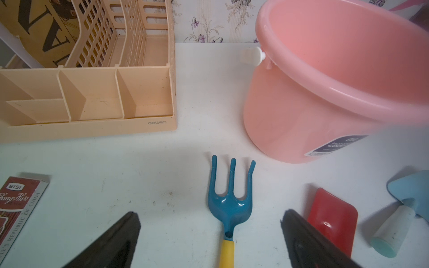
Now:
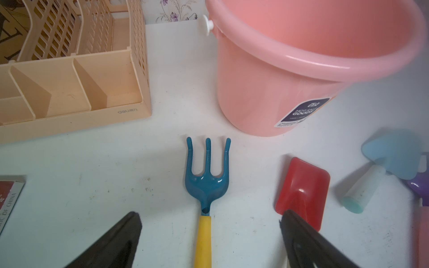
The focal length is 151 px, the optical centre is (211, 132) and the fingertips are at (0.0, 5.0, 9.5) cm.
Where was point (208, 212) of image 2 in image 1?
[231, 237]
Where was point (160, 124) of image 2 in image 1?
[185, 138]
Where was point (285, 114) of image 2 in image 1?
[320, 145]
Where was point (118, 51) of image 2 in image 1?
[158, 67]
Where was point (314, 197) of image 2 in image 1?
[341, 234]
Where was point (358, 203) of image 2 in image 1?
[390, 247]
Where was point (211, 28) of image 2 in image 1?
[263, 59]
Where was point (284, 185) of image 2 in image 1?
[309, 216]
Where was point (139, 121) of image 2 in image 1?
[165, 133]
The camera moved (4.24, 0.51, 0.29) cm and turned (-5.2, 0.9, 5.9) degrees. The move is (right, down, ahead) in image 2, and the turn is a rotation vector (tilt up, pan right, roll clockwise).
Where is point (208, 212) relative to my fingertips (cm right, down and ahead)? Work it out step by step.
In image 1: (231, 237)
Lens distortion: small
Without the rotation = (231, 237) rotated by (5.2, -0.9, -5.9) degrees = (237, 215)
Parallax in x = 237 − 208 = 29 px
Pixels from centre = 237 − 211 = 26 px
Depth = (focal length × move right − pixels from centre × move ahead) ÷ parallax = (151 × 4.24 − 26 × 0.29) ÷ 29 = (640.24 − 7.54) ÷ 29 = 632.7 ÷ 29 = 21.8 cm
Right of the camera ≈ -0.5 cm
Down from the camera ≈ 10.9 cm
From the fingertips = (right, down, depth) − fingertips = (-0.5, 10.9, 21.8) − (0.0, 5.0, 9.5) = (-0.5, 5.9, 12.3) cm
Would closing now pinch that exact spot? no
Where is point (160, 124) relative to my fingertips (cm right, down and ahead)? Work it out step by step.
In image 1: (185, 138)
Lens distortion: small
Without the rotation = (185, 138) rotated by (5.2, -0.9, -5.9) degrees = (183, 127)
Parallax in x = 183 − 160 = 23 px
Pixels from centre = 183 − 211 = -28 px
Depth = (focal length × move right − pixels from centre × move ahead) ÷ parallax = (151 × 4.24 − (-28) × 0.29) ÷ 23 = (640.24 − (-8.12)) ÷ 23 = 648.36 ÷ 23 = 28.2 cm
Right of the camera = (x − centre x) × depth ÷ focal length = (160 − 211) × 28.2 ÷ 151 = -9.5 cm
Down from the camera = (y − centre y) × depth ÷ focal length = (124 − 132) × 28.2 ÷ 151 = -1.5 cm
From the fingertips = (right, down, depth) − fingertips = (-9.5, -1.5, 28.2) − (0.0, 5.0, 9.5) = (-9.5, -6.5, 18.7) cm
Would closing now pinch that exact spot? no
